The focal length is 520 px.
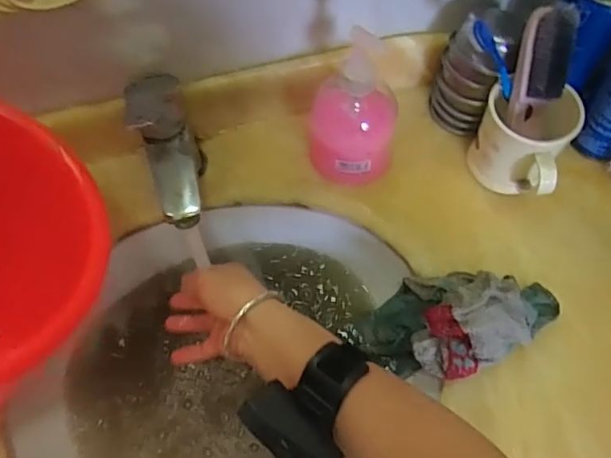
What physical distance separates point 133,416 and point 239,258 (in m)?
0.20

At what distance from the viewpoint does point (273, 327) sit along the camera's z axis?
1.306ft

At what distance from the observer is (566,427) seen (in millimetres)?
447

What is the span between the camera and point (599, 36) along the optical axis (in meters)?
0.47

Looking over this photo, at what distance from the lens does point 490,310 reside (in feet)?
1.43

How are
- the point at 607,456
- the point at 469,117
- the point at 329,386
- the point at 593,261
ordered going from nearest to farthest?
the point at 329,386, the point at 607,456, the point at 593,261, the point at 469,117

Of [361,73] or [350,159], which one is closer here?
[361,73]

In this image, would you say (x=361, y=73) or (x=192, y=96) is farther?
(x=192, y=96)

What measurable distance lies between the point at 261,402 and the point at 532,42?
369 millimetres

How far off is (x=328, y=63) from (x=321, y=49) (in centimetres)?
1.7

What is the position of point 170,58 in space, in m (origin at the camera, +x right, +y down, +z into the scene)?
(-0.128, -0.162, 0.493)

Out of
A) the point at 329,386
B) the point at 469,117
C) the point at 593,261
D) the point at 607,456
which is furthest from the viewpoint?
the point at 469,117

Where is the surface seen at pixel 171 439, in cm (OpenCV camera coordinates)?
(-13.3, 21.0, 51.8)

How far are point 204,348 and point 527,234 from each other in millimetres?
333

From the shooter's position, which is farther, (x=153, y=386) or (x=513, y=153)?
(x=153, y=386)

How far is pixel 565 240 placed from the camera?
515 millimetres

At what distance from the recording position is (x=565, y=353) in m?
0.47

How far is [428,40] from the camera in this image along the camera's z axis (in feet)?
1.78

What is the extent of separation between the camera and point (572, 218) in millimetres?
525

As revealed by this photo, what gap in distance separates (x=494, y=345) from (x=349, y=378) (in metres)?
0.15

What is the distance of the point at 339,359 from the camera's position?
0.37 metres

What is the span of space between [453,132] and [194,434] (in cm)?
41.7

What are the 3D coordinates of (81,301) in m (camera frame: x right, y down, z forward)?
(-0.134, 0.043, 0.311)
